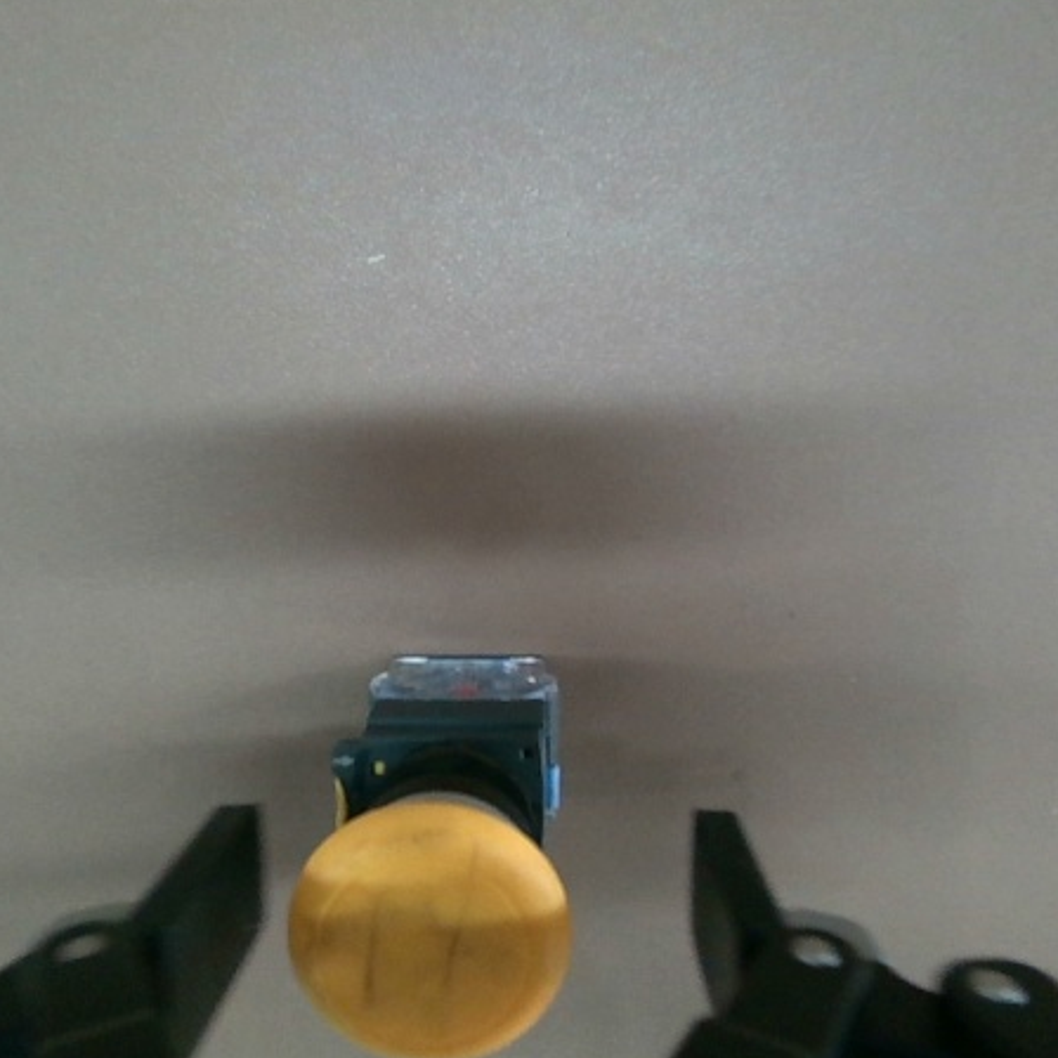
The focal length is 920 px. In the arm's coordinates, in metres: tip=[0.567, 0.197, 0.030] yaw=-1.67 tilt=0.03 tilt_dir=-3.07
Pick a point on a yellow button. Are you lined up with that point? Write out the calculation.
Yellow button: pixel (438, 908)
Where the gripper would land: (484, 848)
Error right in the picture: about -0.004 m
Error up in the picture: about 0.014 m (measured in the arm's xy plane; from this camera angle, the point appears below the landing spot)
Picture right, in the arm's axes = (cos(yaw), sin(yaw)) = (cos(-1.67), sin(-1.67)) = (-0.099, -0.995)
Picture up, in the arm's axes = (-sin(yaw), cos(yaw)) = (0.995, -0.099)
Move = error right * picture right + error up * picture up = -0.004 * (-0.099, -0.995) + 0.014 * (0.995, -0.099) = (0.014, 0.003) m
New position = tip + move = (0.567, 0.197) + (0.014, 0.003) = (0.581, 0.200) m
Length of the move = sqrt(0.014^2 + 0.003^2) = 0.014 m
Lined up (within 0.02 m)? 0.014 < 0.02, so yes
